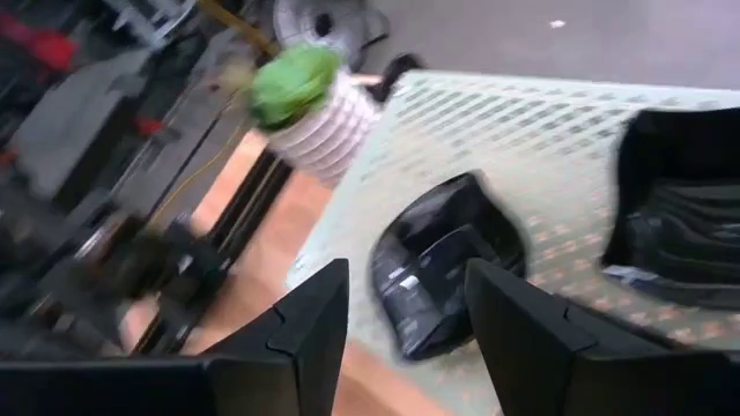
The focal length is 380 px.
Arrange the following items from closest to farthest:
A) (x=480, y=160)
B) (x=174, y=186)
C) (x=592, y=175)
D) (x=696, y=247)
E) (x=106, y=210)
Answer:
(x=696, y=247) < (x=592, y=175) < (x=480, y=160) < (x=106, y=210) < (x=174, y=186)

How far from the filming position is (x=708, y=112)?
16.1cm

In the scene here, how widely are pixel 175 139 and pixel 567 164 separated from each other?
134.26 inches

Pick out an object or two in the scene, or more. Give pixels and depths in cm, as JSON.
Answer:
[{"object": "plant", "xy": [303, 102], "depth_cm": 39.3}]

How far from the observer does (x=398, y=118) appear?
0.313 metres

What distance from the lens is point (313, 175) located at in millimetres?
487

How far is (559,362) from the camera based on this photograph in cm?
6.1

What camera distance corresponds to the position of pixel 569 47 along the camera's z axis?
4.536 ft

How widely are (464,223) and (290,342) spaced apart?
0.167 meters

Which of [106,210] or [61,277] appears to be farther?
[106,210]

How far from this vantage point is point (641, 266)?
175 mm

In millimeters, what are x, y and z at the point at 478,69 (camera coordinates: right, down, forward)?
(436, -585, 1580)

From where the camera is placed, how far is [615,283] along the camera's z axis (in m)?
0.183

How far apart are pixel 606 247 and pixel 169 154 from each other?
337.5 cm

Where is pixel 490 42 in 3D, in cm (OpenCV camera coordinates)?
(50.0, -71.7, 160.9)

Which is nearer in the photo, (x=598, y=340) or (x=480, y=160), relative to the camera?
(x=598, y=340)

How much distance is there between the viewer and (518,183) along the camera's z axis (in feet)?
0.763

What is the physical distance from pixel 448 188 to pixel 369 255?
3.08 inches
